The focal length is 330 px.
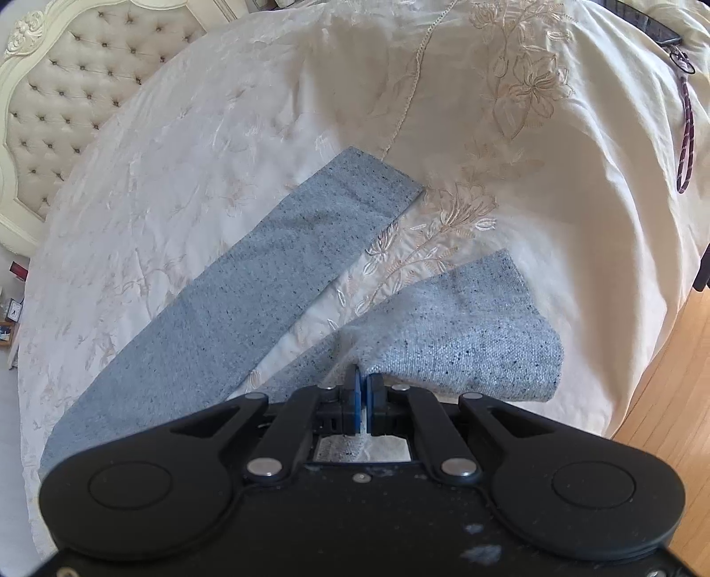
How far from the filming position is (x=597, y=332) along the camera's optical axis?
0.746 ft

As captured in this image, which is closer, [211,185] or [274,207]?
[274,207]

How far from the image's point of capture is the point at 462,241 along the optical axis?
11.34 inches

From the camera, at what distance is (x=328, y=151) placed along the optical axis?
42.5cm

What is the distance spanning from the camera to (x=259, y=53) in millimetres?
721

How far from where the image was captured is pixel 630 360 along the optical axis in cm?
20.7

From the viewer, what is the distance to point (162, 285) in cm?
44.4

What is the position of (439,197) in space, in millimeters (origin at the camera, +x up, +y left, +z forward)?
(99, -76, 317)

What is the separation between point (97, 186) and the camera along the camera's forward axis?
0.928 metres

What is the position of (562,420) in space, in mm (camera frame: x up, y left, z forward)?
(-102, -163, 222)

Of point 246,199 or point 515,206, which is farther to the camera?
point 246,199

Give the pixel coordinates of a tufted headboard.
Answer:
(58, 106)

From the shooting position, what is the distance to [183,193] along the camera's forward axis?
53.9 cm

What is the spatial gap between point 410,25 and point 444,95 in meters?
0.130

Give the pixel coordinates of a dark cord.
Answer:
[688, 136]

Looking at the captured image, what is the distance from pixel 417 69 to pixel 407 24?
0.087 m

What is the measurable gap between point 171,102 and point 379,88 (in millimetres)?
1011

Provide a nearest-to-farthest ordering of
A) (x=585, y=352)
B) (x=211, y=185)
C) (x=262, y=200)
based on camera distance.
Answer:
(x=585, y=352) < (x=262, y=200) < (x=211, y=185)

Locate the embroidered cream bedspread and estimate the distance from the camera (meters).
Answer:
(488, 111), 0.264 meters

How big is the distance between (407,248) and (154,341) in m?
0.349
